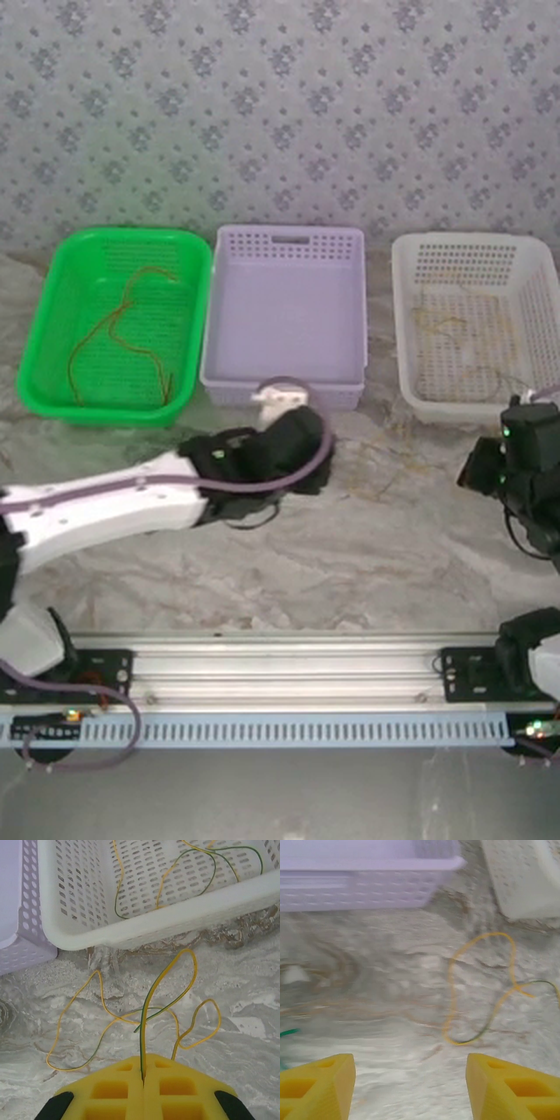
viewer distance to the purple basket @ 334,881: 17.3cm
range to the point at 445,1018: 23.3cm
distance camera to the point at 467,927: 26.9cm
